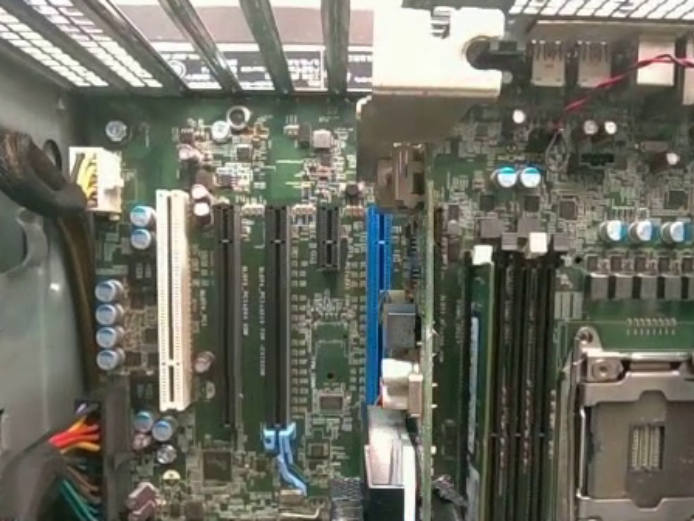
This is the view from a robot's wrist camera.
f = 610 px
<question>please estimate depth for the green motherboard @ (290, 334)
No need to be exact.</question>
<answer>25 centimetres</answer>
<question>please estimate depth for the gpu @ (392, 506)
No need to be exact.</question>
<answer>12 centimetres</answer>
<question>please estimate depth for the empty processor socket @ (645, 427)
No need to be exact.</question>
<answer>25 centimetres</answer>
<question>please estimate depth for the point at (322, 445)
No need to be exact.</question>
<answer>25 centimetres</answer>
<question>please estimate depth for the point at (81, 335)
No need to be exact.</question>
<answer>25 centimetres</answer>
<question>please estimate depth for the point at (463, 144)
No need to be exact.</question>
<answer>25 centimetres</answer>
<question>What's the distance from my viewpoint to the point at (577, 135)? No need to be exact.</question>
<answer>25 centimetres</answer>
